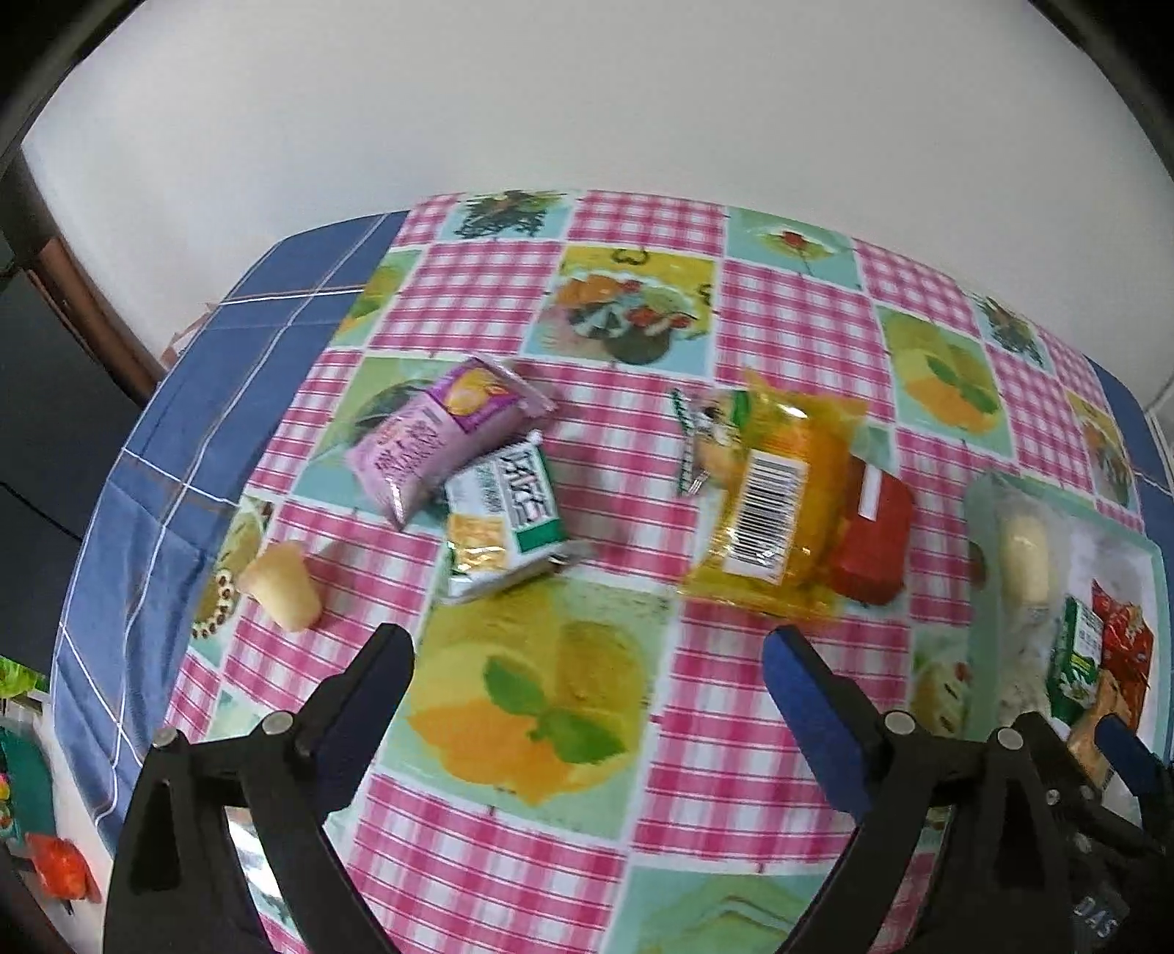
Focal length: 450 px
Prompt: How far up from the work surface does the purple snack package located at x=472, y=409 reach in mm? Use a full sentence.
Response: The purple snack package located at x=472, y=409 rises 35 mm from the work surface.

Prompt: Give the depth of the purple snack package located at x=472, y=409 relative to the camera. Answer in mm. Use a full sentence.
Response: The z-distance from the camera to the purple snack package located at x=472, y=409 is 217 mm.

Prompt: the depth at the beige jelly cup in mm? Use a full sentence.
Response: The distance from the camera to the beige jelly cup is 185 mm.

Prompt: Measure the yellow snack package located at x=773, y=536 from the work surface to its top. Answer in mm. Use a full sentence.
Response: The yellow snack package located at x=773, y=536 rises 59 mm from the work surface.

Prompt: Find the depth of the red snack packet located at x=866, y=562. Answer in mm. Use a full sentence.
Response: In this image, the depth of the red snack packet located at x=866, y=562 is roughly 171 mm.

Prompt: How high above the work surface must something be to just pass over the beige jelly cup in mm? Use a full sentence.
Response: Measured up from the work surface, the highest point of the beige jelly cup is at 40 mm.

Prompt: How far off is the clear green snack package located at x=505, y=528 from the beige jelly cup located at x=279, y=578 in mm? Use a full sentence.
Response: As the crow flies, the beige jelly cup located at x=279, y=578 to the clear green snack package located at x=505, y=528 is 121 mm.

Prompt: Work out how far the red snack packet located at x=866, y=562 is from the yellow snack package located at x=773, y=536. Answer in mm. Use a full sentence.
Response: The Euclidean distance from the red snack packet located at x=866, y=562 to the yellow snack package located at x=773, y=536 measures 52 mm.

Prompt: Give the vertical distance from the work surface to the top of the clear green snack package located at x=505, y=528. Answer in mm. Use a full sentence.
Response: Measured up from the work surface, the highest point of the clear green snack package located at x=505, y=528 is at 29 mm.

